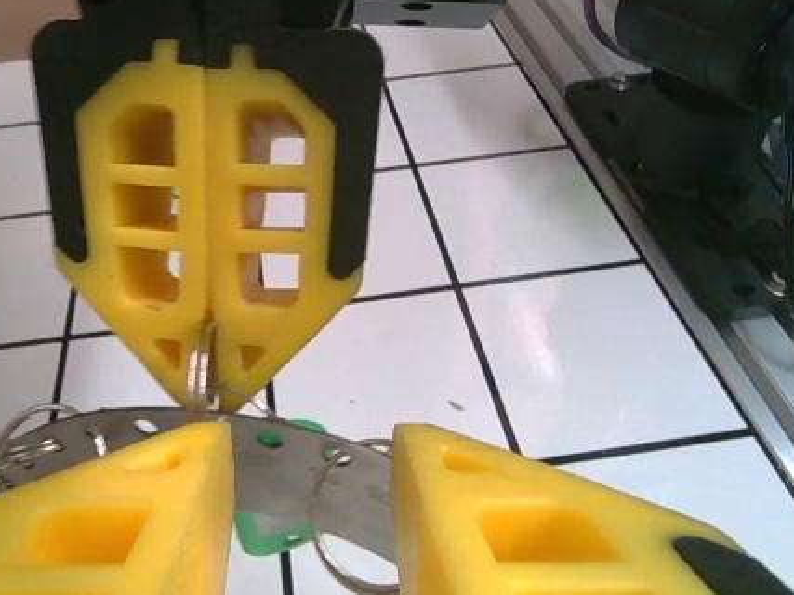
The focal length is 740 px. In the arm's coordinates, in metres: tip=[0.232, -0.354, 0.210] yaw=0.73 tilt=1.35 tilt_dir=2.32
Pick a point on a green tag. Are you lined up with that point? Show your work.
Green tag: at (264, 538)
Where the gripper would land if it went straight down: (312, 457)
Error right in the image: about -0.012 m
Error up in the image: about 0.011 m, ignoring height (the point only appears below the landing spot because of the viewpoint)
Image right, in the arm's axes = (cos(yaw), sin(yaw)) = (cos(0.73), sin(0.73)) = (0.745, 0.667)
Image up, in the arm's axes = (-sin(yaw), cos(yaw)) = (-0.667, 0.745)
Move = error right * image right + error up * image up = -0.012 * (0.745, 0.667) + 0.011 * (-0.667, 0.745) = (-0.016, 0.000) m
New position = tip + move = (0.232, -0.354) + (-0.016, 0.000) = (0.216, -0.354) m
Length of the move = sqrt((-0.016)^2 + 0.000^2) = 0.016 m
Lined up (within 0.02 m)? 0.016 < 0.02, so yes
